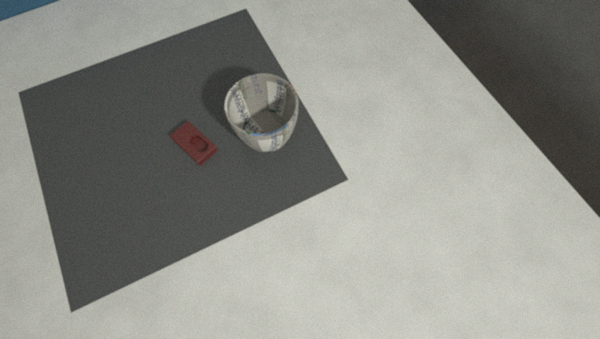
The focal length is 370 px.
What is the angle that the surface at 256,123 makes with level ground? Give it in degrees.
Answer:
0
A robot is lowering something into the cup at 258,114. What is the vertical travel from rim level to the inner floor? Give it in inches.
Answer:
3
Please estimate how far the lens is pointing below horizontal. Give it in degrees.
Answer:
67
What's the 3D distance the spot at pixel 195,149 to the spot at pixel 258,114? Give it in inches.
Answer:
4
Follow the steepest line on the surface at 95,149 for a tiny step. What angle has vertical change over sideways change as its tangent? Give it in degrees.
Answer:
0
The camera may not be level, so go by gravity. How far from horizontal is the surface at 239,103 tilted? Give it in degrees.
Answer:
81
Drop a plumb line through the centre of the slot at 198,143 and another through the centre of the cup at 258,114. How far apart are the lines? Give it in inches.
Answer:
4
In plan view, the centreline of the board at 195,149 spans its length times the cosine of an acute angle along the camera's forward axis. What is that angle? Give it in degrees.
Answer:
46
